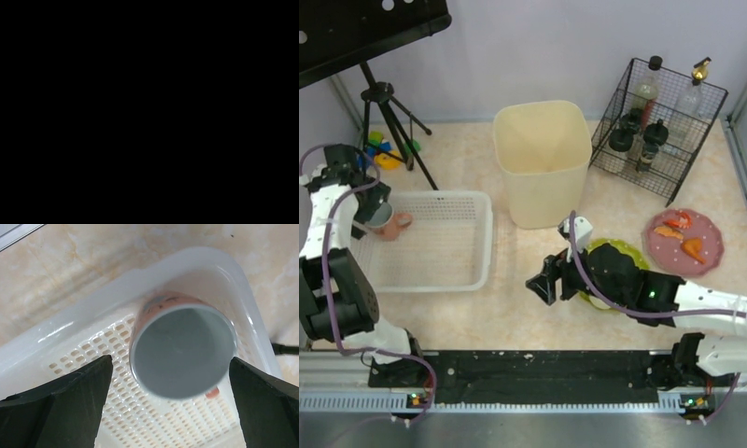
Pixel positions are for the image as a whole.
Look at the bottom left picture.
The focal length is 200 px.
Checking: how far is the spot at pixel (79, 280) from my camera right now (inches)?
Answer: 8.9
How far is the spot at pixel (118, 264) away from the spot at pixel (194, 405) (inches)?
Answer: 8.8
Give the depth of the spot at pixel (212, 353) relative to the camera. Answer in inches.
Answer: 6.4
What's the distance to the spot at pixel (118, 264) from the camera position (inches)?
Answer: 8.8
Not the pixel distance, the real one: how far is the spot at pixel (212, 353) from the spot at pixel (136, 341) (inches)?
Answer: 2.6
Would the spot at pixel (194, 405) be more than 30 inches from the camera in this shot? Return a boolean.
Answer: False
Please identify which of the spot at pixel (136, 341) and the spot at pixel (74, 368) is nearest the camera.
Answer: spot at pixel (136, 341)
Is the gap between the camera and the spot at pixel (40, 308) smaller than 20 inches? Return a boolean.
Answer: True
